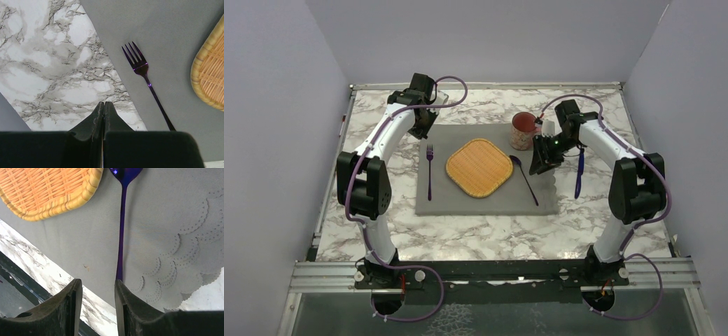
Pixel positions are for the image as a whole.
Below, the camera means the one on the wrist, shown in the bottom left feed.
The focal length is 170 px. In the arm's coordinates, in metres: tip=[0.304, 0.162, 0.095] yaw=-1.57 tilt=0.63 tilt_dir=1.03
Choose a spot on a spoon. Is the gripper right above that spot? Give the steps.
Spoon: at (121, 226)
Spot straight below the gripper: (132, 248)
Offset right in the picture ≈ -0.014 m
Offset up in the picture ≈ 0.027 m
Picture right, in the arm's axes = (cos(yaw), sin(yaw)) = (cos(-1.57), sin(-1.57)) = (0.001, -1.000)
Picture up, in the arm's axes = (-sin(yaw), cos(yaw)) = (1.000, 0.001)
Move = offset right × picture right + offset up × picture up = -0.014 × (0.001, -1.000) + 0.027 × (1.000, 0.001) = (0.027, 0.014) m
Target = tip + move = (0.304, 0.162) + (0.027, 0.014) = (0.331, 0.176) m
Length of the move = √(0.027² + 0.014²) = 0.030 m
Lined up (within 0.02 m)? 0.030 ≥ 0.02, so no
